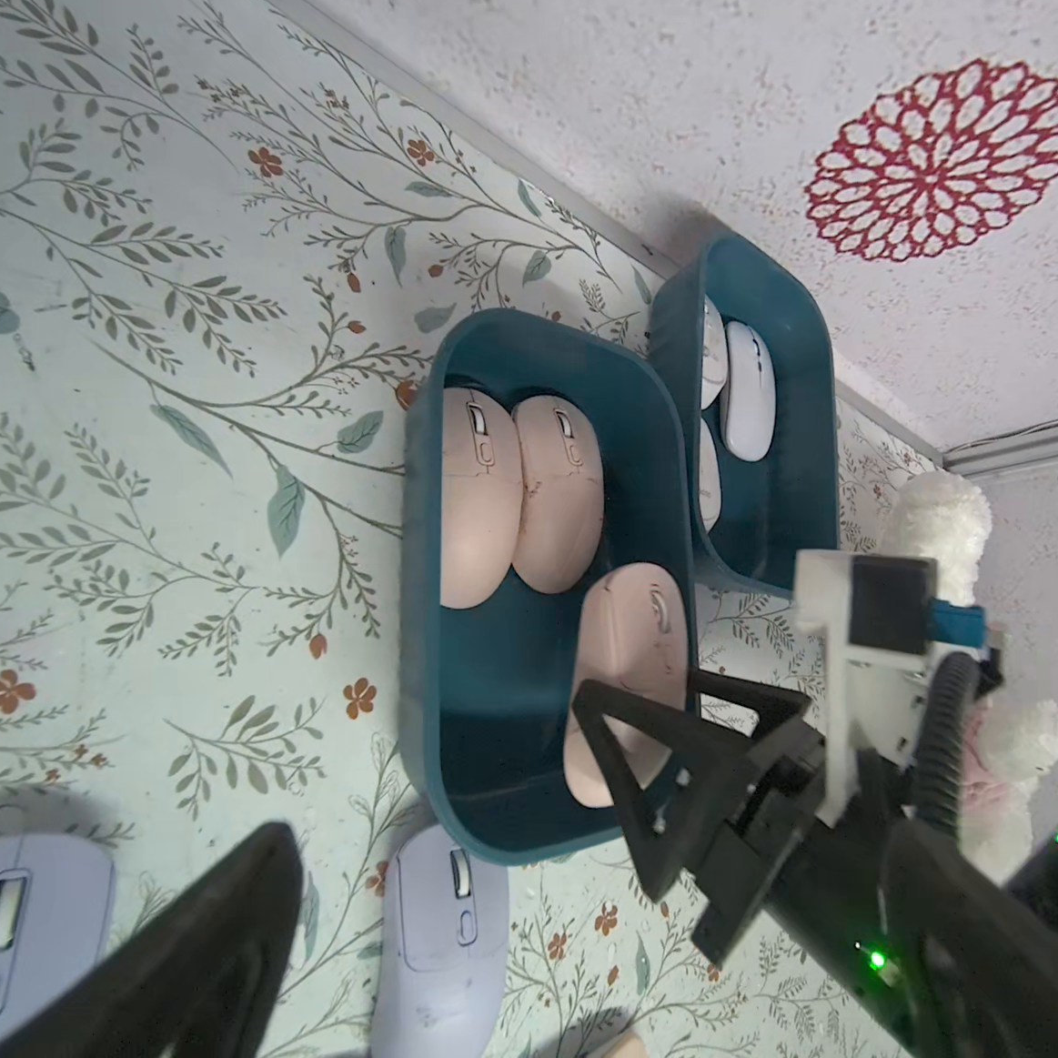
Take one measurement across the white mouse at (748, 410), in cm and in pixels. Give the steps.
Real size ≈ 10.8 cm
Endpoints: (748, 327), (748, 460)
Apparent size = 460 − 327 = 133 px
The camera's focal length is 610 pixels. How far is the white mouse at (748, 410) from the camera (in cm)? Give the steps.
Distance = focal length × real size / apparent size = 610 × 10.8 / 133 = 49.5 cm
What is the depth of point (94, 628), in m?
0.238
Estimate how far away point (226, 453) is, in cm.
28.0
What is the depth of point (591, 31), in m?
0.369
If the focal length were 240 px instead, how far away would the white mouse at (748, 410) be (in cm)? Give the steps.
Distance = focal length × real size / apparent size = 240 × 10.8 / 133 = 19.5 cm
